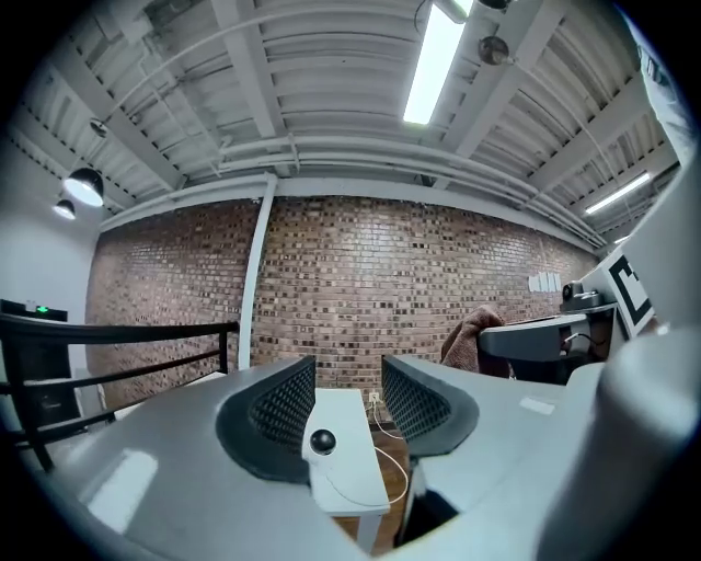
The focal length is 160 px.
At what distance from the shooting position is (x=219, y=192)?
166.3 centimetres

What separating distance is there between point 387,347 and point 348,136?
1.916 m

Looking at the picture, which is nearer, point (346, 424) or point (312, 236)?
point (346, 424)

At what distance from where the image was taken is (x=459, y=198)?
177.3 cm

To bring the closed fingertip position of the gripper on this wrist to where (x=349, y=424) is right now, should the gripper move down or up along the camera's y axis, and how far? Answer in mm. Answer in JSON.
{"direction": "down", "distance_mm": 453}

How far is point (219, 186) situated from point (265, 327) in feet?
5.688

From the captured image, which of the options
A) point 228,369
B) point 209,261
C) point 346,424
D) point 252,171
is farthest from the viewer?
point 252,171

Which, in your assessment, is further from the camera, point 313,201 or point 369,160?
point 313,201

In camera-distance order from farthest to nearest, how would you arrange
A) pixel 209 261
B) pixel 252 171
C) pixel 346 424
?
pixel 252 171, pixel 209 261, pixel 346 424

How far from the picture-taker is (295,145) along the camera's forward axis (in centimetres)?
124.5

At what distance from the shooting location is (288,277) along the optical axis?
1496 millimetres

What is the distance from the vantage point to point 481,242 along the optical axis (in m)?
1.674

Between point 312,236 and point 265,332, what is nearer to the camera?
point 265,332

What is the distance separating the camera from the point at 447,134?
1.282 metres

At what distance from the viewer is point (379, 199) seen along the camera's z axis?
1.717 m

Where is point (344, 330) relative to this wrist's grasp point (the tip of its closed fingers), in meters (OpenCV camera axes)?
(-0.057, 0.425, 1.307)

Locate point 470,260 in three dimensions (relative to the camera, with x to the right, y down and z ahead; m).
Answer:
(1.348, -0.178, 1.616)

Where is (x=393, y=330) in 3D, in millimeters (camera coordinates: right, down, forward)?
(395, 492, 1432)

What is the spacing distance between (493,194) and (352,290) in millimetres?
2537

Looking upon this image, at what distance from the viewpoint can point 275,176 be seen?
155.5 cm

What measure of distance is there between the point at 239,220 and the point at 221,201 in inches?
18.85

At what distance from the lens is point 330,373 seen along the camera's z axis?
132.8 cm

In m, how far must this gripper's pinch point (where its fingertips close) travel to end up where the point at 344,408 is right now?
0.648

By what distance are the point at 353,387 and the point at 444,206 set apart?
7.137ft

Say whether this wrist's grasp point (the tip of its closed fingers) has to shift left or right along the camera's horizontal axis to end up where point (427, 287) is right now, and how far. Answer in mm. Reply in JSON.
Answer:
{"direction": "right", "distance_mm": 750}

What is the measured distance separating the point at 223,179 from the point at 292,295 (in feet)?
6.439

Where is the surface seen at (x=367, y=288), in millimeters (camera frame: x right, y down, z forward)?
(159, 116, 1504)
